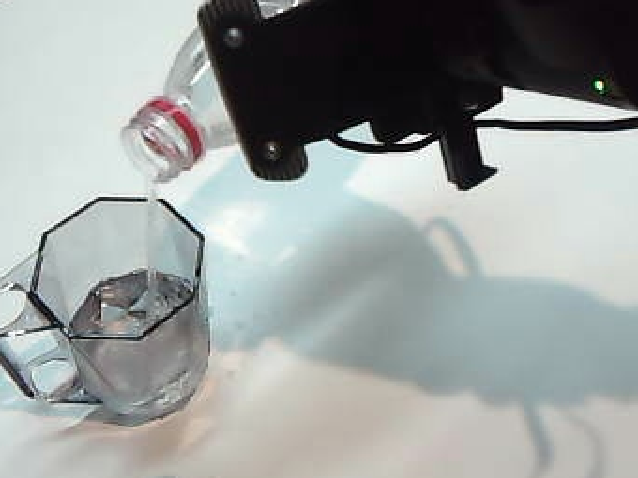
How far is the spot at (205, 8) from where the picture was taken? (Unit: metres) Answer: It's about 0.295 metres away.
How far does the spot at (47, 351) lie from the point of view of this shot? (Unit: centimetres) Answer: It's about 47.0 centimetres away.
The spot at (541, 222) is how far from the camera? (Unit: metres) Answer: About 0.536 metres from the camera.
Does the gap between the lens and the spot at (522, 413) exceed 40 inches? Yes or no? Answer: No.
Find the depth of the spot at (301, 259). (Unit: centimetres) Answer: It's about 51.6 centimetres away.
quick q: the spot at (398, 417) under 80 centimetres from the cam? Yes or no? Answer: Yes.
